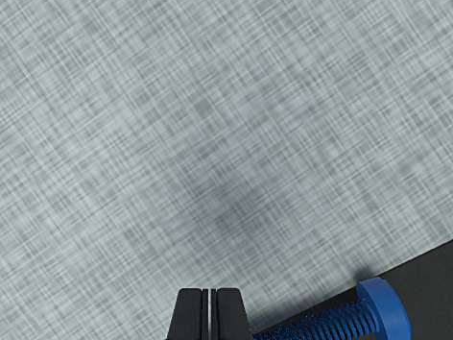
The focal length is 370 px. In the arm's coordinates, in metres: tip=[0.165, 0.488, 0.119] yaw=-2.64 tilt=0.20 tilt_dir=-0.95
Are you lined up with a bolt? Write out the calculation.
Bolt: at (352, 318)
Where the gripper would land: (212, 233)
Error right in the picture ≈ 0.082 m
Error up in the picture ≈ -0.044 m
Picture right, in the arm's axes = (cos(yaw), sin(yaw)) = (cos(-2.64), sin(-2.64)) = (-0.877, -0.481)
Picture up, in the arm's axes = (-sin(yaw), cos(yaw)) = (0.481, -0.877)
Move = error right × picture right + error up × picture up = 0.082 × (-0.877, -0.481) + (-0.044) × (0.481, -0.877) = (-0.093, -0.001) m
Goal = tip + move = (0.165, 0.488) + (-0.093, -0.001) = (0.072, 0.487) m
Length of the move = √((-0.093)² + (-0.001)²) = 0.093 m
Lined up (within 0.02 m)? 0.093 ≥ 0.02, so no
